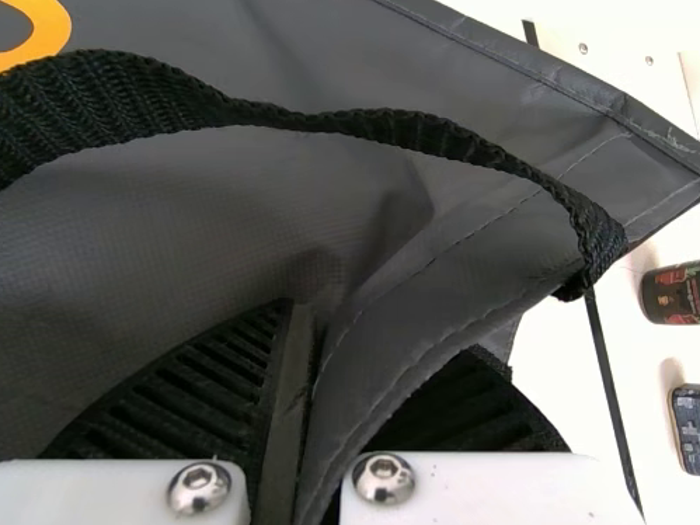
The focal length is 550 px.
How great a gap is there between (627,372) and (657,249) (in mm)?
158

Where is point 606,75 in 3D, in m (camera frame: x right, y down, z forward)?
(0.294, -0.214, 0.617)

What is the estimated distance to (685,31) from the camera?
2.157 ft

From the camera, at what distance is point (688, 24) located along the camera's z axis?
0.641 m

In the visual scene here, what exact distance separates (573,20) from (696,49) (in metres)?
0.251

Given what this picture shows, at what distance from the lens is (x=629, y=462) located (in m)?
0.525

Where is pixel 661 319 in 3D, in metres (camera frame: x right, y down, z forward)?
(0.333, 0.061, 0.574)

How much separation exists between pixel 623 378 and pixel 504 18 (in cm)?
37.9

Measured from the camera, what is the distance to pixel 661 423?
0.563 meters

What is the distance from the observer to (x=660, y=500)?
0.542 meters

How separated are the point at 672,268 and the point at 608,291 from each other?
82 millimetres

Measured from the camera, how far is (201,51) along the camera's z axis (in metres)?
0.205

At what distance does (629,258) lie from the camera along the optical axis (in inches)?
22.90

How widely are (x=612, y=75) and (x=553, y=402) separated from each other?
38.7 cm

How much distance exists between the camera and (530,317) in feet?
1.608

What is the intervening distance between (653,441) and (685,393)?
0.066m

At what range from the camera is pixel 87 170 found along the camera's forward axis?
162 mm

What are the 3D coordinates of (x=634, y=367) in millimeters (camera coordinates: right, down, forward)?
(294, 108, 555)
